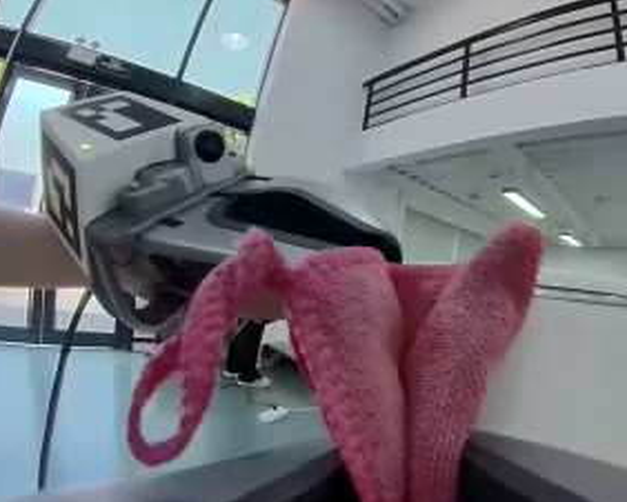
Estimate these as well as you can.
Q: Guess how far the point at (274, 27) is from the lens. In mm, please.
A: 4179 mm
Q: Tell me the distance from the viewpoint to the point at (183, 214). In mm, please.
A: 168 mm
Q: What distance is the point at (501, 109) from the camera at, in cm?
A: 274.1 cm
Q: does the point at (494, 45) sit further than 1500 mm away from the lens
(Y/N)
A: Y
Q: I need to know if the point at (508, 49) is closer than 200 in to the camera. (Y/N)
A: Y
